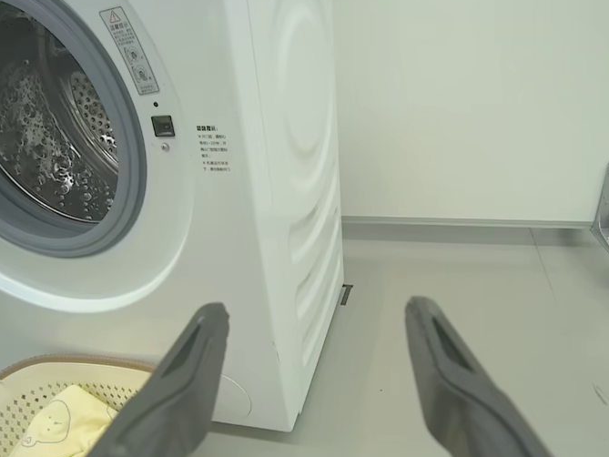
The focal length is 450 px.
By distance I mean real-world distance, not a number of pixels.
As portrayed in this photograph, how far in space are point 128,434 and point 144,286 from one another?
539 mm

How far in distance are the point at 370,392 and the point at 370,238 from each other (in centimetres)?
54.9

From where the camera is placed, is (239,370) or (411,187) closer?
(239,370)

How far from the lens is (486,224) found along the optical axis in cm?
110.4

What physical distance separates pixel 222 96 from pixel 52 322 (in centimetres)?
44.2

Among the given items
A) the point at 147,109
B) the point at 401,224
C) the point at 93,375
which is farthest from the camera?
the point at 401,224

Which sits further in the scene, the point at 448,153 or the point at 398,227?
the point at 398,227

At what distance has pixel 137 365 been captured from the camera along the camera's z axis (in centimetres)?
63.5

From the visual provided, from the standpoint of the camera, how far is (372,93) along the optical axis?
1022 mm

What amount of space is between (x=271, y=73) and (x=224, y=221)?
0.165 metres

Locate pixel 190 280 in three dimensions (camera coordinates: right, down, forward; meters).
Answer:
(-0.135, 0.063, 0.541)

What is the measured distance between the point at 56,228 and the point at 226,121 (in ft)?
1.044

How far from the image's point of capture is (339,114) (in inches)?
41.65

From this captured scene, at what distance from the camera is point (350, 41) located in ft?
3.236

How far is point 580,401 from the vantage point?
0.665 m

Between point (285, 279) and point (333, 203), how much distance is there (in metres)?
0.279

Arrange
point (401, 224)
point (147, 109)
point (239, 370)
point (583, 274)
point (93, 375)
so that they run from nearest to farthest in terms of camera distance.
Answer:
point (147, 109) → point (239, 370) → point (93, 375) → point (583, 274) → point (401, 224)

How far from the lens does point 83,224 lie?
1.972ft

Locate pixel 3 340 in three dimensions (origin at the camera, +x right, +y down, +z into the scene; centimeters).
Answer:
(-46.6, 17.3, 69.9)

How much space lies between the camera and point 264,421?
2.077 feet

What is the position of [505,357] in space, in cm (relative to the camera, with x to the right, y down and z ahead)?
(35.3, 22.6, 77.0)

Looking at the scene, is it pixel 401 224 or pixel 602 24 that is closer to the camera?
pixel 602 24

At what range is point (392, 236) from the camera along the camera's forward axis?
121.1cm
